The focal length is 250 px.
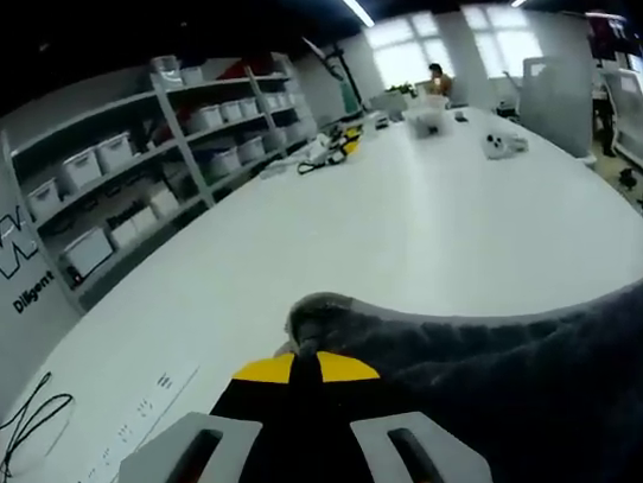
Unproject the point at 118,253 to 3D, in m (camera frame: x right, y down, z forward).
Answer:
(-1.561, 0.090, 1.474)

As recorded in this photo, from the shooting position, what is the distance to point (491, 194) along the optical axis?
312 mm

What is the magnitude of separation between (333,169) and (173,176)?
2407 millimetres

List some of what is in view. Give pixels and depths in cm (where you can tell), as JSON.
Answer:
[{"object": "towel", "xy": [513, 387]}, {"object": "tabletop", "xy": [394, 233], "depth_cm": 32.1}, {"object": "clear container", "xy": [430, 116]}]

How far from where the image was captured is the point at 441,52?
378.3 centimetres

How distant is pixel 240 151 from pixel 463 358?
315.9 cm

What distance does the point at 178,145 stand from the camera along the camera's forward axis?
6.092 feet

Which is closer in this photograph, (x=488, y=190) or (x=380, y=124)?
(x=488, y=190)

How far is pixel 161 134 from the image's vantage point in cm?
225.1

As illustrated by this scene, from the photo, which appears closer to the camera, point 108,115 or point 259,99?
point 108,115

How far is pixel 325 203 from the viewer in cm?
50.9

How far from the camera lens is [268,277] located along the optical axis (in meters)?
0.335

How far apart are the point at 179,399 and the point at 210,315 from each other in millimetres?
131

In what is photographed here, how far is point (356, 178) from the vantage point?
0.587m

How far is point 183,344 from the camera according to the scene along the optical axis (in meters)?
0.260

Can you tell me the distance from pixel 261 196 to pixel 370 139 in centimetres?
57.0

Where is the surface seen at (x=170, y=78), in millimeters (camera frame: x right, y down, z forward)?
(-1484, -1651, 1796)

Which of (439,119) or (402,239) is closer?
(402,239)
